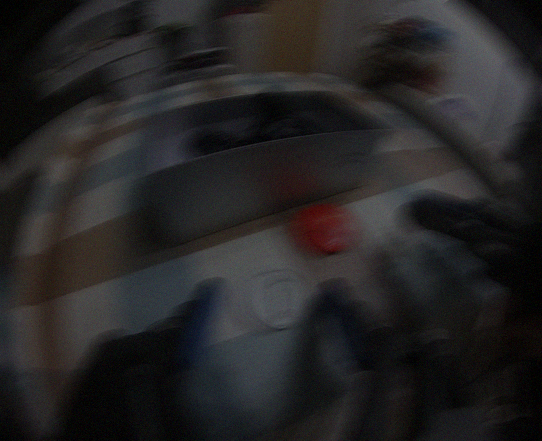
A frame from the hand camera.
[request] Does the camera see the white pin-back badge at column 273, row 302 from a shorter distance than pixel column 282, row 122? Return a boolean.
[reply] true
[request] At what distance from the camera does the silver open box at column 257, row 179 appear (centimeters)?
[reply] 12.6
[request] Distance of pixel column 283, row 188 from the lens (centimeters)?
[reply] 14.5
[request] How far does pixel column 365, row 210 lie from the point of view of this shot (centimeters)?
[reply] 17.3
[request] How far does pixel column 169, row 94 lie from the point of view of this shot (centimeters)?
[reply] 35.6
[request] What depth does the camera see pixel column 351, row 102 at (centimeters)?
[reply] 36.7
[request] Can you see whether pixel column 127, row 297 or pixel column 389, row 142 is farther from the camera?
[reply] pixel column 389, row 142
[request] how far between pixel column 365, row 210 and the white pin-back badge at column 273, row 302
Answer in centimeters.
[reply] 11.6
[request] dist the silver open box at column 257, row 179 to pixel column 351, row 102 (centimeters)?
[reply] 39.3
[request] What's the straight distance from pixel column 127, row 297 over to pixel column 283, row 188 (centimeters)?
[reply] 13.5
